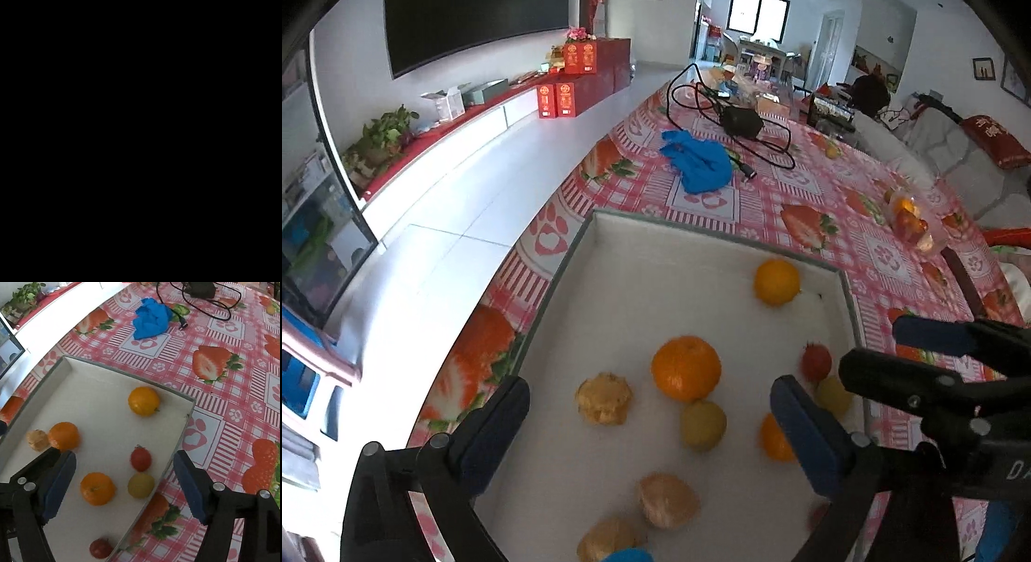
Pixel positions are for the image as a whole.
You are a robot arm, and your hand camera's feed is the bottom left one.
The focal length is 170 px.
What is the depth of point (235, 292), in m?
0.331
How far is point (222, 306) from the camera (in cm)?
29.4
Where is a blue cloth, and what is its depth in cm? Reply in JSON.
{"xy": [151, 317], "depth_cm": 29.5}
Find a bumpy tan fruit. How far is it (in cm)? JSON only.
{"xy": [37, 439], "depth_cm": 19.5}
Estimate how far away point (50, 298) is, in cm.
124.1
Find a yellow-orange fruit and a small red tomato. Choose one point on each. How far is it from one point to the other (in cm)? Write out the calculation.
Yellow-orange fruit: at (144, 401), depth ≈ 18.6 cm
Small red tomato: at (140, 460), depth ≈ 16.8 cm
Gap across the image ≈ 6.2 cm
Depth gap = 18.6 − 16.8 = 1.8 cm
Total distance = √(gap across the image² + depth gap²) = √(6.2² + 1.8²) = 6.5 cm
